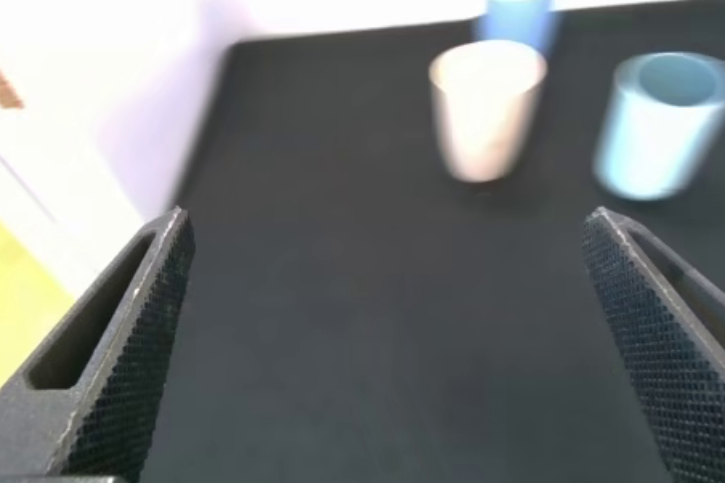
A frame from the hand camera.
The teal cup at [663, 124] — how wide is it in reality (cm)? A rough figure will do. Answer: 8 cm
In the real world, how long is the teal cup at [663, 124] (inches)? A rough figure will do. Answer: Best guess, 5 in.
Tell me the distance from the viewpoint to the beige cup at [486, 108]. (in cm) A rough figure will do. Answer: I'd say 41 cm.
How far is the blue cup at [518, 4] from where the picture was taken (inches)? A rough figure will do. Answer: 19 in from the camera.
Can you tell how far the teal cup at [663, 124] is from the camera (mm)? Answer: Estimated at 373 mm.
